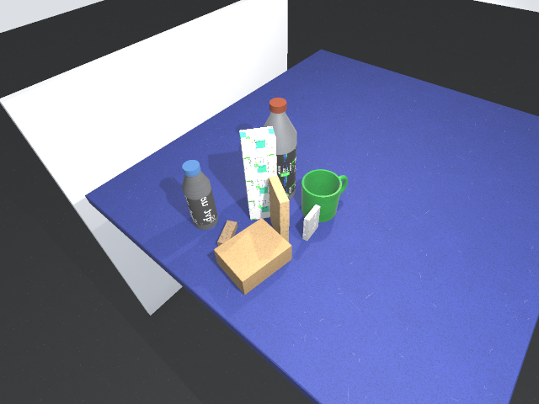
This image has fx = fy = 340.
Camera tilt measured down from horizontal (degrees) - 48°
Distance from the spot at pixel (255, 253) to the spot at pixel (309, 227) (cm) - 11.6 cm
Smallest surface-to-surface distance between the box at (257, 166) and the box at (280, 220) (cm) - 0.8 cm
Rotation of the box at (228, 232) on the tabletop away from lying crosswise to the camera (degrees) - 75°
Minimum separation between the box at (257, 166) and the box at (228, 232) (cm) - 3.0 cm
